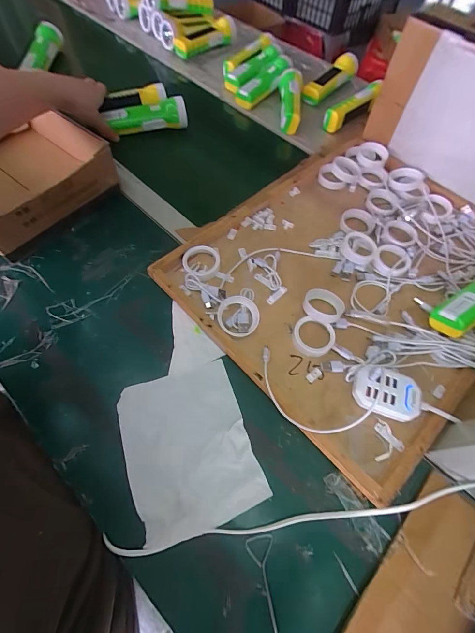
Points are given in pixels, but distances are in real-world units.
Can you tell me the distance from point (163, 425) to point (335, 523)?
0.679 ft

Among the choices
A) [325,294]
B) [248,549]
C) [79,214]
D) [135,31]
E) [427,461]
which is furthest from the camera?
[135,31]

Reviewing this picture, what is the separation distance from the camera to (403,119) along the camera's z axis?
1.714 feet

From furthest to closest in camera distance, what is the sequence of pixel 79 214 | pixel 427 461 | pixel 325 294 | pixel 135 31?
pixel 135 31, pixel 79 214, pixel 325 294, pixel 427 461

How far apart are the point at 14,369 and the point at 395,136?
2.261 feet

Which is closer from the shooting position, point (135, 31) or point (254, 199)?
point (254, 199)

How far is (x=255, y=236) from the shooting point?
50.1 cm

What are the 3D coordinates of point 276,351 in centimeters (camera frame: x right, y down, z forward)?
(5.0, 4.4, 40.1)

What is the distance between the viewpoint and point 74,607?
0.284 metres

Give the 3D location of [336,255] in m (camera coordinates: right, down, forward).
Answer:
(0.153, -0.094, 0.482)

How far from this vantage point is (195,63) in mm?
756

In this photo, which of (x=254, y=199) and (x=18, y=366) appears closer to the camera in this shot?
(x=18, y=366)

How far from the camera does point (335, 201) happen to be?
54.8cm

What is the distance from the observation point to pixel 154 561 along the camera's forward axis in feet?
0.980

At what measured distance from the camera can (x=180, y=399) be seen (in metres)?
0.369

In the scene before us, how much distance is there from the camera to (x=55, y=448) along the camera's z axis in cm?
34.5

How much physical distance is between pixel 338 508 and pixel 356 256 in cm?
33.1

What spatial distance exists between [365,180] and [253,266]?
285 mm

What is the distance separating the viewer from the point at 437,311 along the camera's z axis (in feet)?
1.301

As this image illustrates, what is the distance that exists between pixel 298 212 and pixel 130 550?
1.654 feet

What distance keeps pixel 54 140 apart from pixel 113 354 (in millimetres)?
429

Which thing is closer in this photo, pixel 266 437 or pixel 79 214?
pixel 266 437

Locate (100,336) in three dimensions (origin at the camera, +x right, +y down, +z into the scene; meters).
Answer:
(-0.180, 0.026, 0.411)
